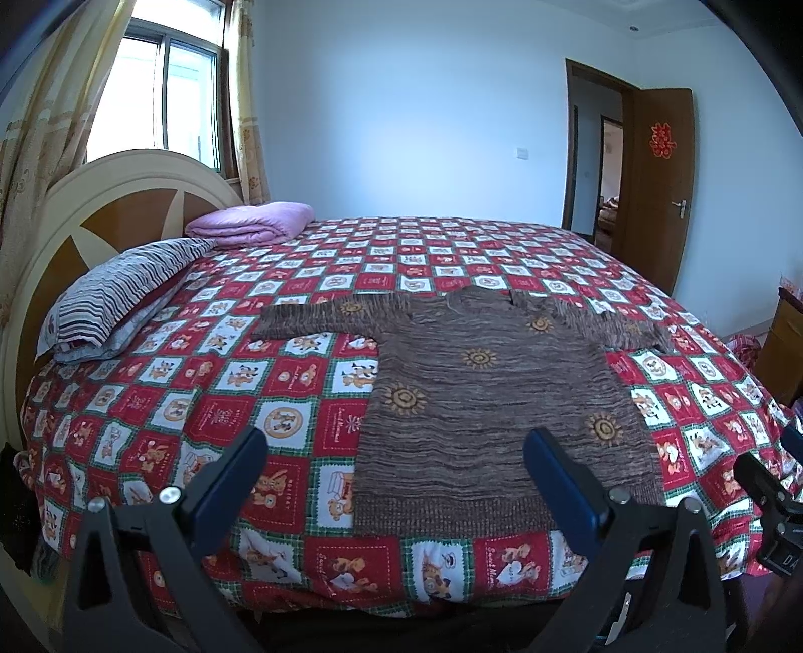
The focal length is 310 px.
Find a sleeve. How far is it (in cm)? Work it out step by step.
Position in the image: (372, 316)
Edges: (259, 320), (401, 316)
Size in the image = √((401 - 259)² + (320 - 316)²) = 142 px
Real size ≈ 29.3 cm
Distance from the camera = focal length × real size / size in the image = 310 × 29.3 / 142 = 64.0 cm
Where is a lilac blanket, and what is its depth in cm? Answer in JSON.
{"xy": [274, 223], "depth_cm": 112.6}
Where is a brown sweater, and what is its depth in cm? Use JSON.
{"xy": [478, 368], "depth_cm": 45.9}
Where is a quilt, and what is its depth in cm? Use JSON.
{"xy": [282, 552], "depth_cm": 24.4}
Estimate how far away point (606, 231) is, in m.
3.644
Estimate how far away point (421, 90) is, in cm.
178.4
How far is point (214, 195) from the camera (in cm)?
133.2
